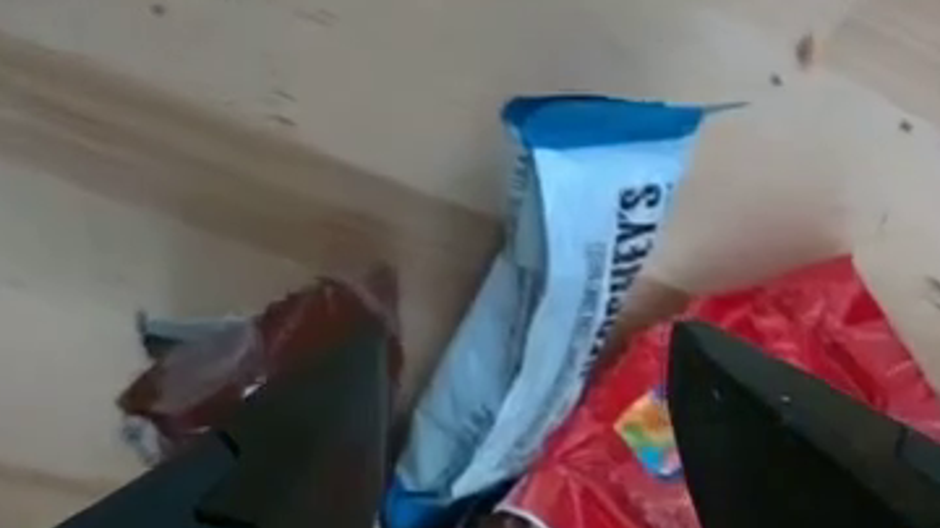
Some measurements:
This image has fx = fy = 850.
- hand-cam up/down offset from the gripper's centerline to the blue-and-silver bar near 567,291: up 3 millimetres
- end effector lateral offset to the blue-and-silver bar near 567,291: right 3 millimetres
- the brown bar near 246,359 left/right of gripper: left
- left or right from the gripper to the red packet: right
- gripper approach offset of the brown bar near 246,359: 10 millimetres
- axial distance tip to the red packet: 40 millimetres
